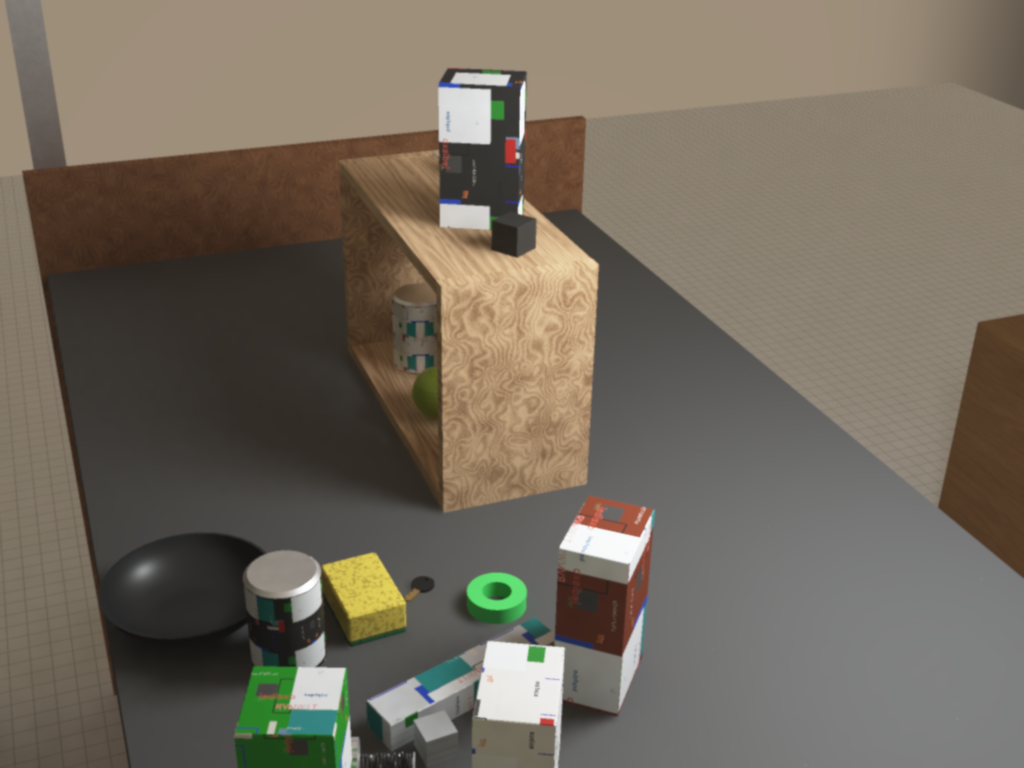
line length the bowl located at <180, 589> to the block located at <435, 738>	0.4 meters
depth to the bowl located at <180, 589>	1.3 meters
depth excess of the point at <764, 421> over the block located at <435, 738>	0.6 meters
